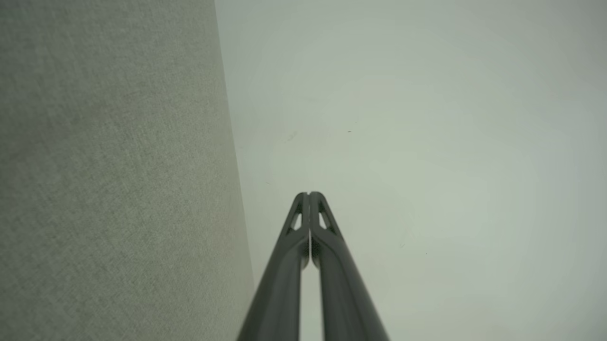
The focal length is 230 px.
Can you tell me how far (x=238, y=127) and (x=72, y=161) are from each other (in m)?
0.465

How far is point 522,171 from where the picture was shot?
567 millimetres

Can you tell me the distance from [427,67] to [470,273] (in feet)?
2.044

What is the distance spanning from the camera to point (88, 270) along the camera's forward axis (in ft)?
0.387

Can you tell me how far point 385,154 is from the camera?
1.913 ft

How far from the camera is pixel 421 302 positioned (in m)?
0.739

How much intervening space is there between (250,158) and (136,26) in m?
0.453

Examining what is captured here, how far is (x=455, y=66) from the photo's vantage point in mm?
498

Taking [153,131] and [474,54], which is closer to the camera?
[153,131]

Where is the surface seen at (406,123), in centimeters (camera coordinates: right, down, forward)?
(25.1, -9.5, 55.0)

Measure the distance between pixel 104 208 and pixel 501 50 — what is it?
70.0 cm

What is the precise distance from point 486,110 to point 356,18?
1.197 ft

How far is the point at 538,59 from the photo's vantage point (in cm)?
47.7

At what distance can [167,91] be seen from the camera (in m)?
0.181

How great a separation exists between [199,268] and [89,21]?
0.209 meters

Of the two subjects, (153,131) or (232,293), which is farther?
(232,293)

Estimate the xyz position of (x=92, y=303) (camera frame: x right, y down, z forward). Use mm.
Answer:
(-114, 77, 120)

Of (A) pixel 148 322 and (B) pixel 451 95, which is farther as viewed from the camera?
(B) pixel 451 95

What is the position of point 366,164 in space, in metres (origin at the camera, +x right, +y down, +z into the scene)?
(0.169, 0.003, 0.595)

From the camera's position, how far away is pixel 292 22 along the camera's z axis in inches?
18.96

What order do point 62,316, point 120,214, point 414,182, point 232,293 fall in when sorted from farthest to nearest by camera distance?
point 414,182 → point 232,293 → point 120,214 → point 62,316

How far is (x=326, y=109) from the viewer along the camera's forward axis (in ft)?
1.793

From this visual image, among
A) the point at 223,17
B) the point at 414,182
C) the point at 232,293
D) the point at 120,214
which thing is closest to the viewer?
the point at 120,214
